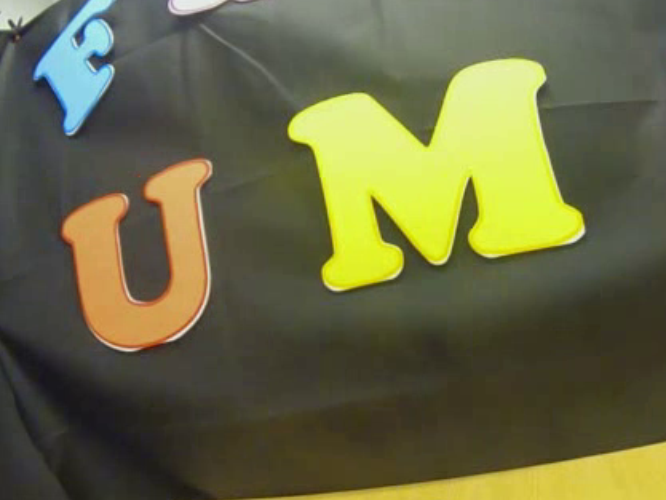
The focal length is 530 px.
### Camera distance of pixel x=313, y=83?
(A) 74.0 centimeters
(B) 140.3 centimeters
(A) 74.0 centimeters

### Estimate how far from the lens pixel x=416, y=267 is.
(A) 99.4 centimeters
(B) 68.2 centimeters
(B) 68.2 centimeters

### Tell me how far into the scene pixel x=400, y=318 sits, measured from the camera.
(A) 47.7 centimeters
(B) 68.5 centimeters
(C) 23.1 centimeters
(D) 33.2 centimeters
(B) 68.5 centimeters

